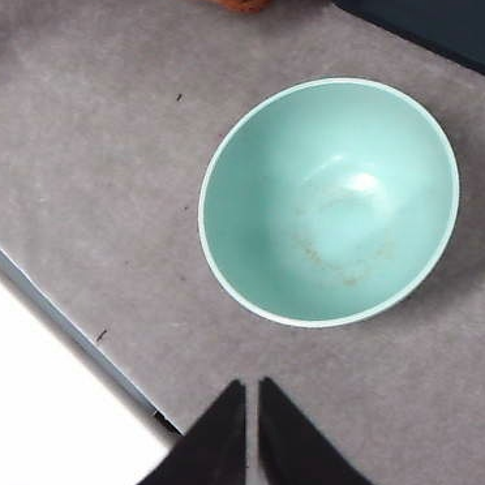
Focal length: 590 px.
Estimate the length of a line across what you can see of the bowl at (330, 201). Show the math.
Physical size ≈ 12.2 cm
Edge pixels: (198, 203), (458, 203)
Size in pixels = 458 - 198 = 260 px
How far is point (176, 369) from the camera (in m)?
0.328
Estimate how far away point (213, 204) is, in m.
0.299
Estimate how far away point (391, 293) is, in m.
0.264
